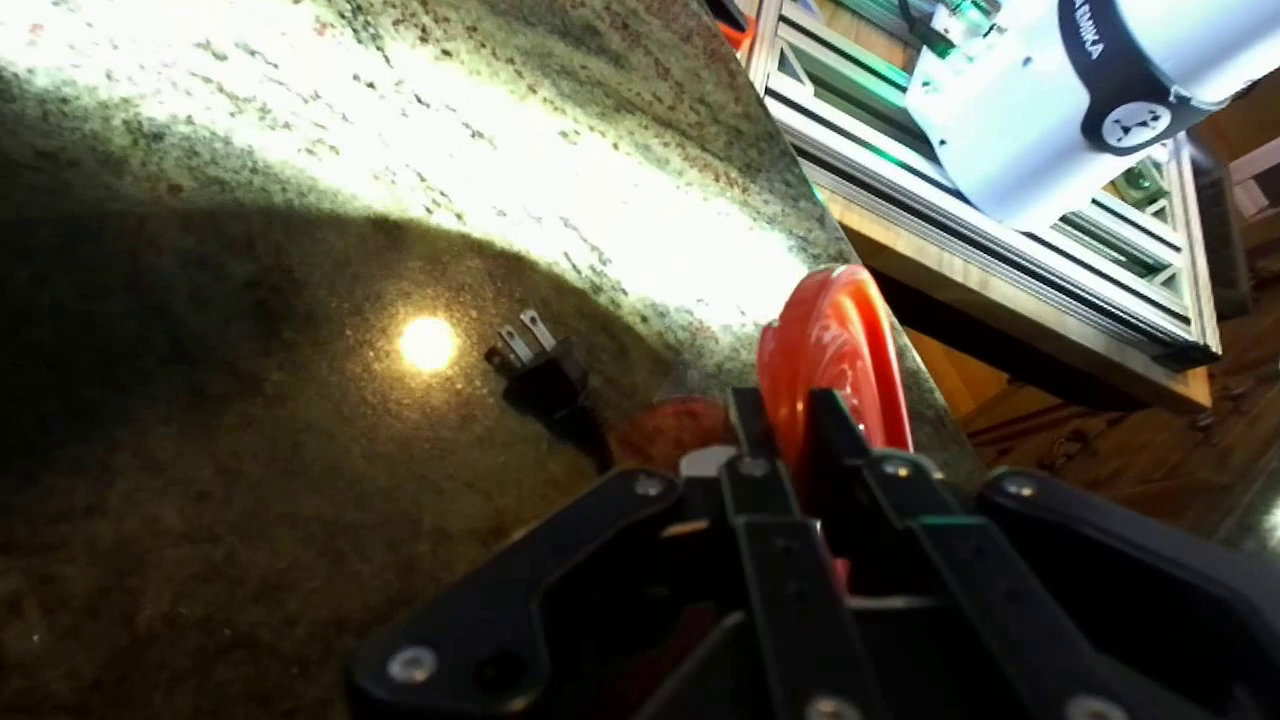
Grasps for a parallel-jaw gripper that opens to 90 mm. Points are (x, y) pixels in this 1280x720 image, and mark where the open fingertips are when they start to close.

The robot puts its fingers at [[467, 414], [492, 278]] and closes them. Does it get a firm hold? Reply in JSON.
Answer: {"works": false, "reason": "slips"}

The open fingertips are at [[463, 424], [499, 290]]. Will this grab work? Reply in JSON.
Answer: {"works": false, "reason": "slips"}

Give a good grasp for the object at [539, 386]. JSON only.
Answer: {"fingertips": [[514, 411], [579, 344]]}

